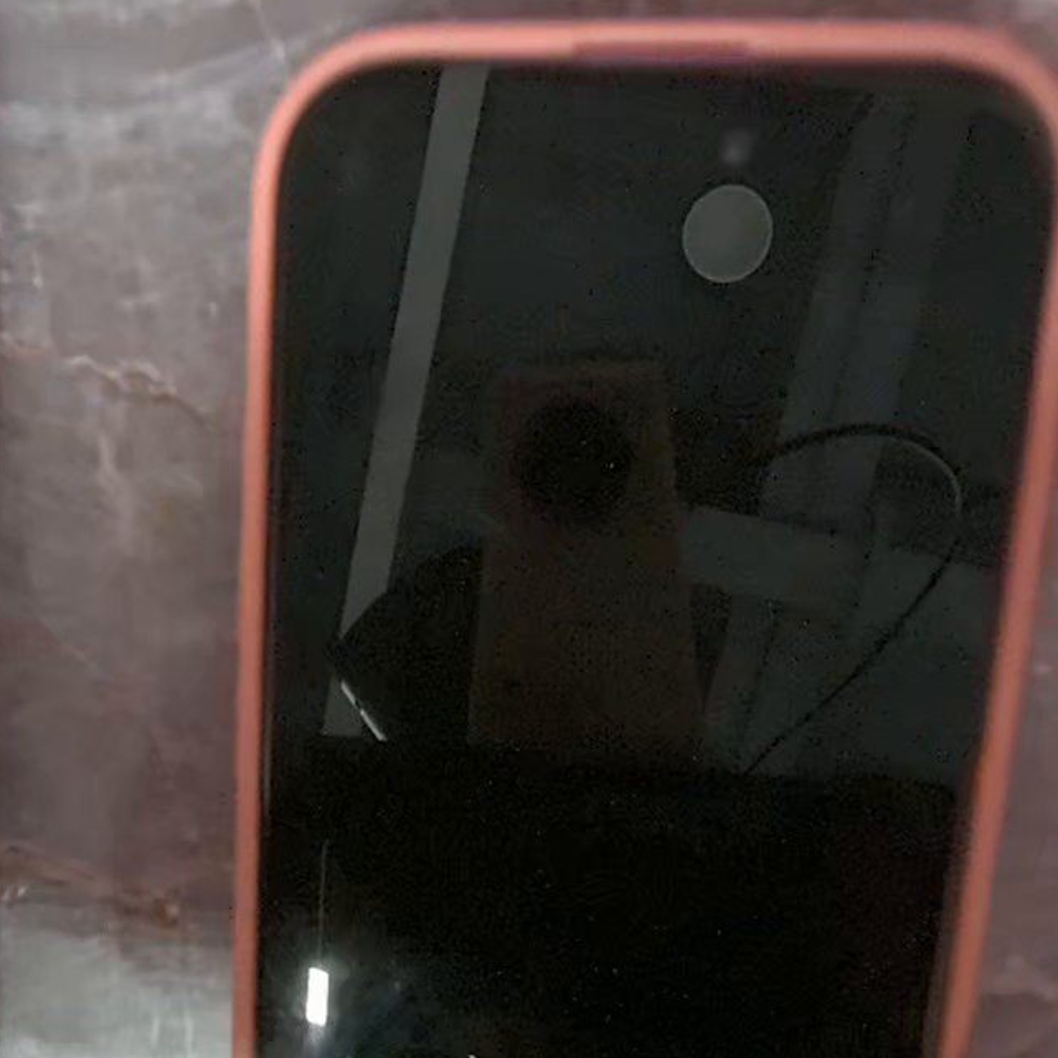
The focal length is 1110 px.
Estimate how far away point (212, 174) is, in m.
0.12
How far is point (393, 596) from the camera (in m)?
0.12
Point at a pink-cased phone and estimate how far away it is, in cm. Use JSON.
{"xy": [639, 40], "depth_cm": 10.2}
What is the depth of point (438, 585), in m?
0.11
